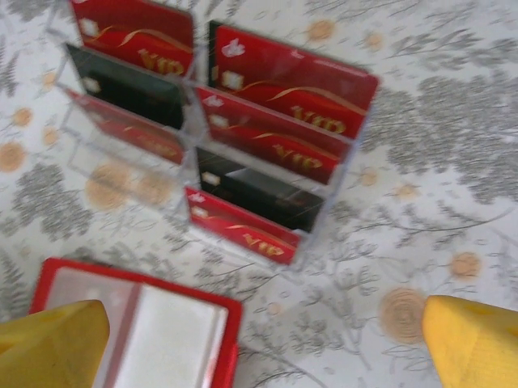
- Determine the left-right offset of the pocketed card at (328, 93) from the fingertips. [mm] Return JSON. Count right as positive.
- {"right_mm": 33}
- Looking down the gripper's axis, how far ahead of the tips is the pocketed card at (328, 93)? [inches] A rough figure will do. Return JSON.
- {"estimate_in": 4}
